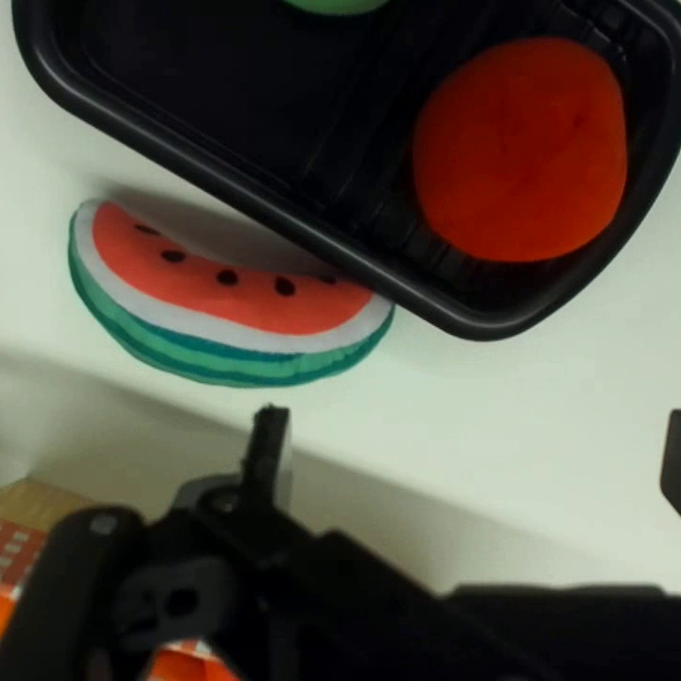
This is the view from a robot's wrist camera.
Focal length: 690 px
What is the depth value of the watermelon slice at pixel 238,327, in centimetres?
25.8 cm.
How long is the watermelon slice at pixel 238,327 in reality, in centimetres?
11.8 cm.
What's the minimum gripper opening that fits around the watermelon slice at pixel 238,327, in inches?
1.8 in.
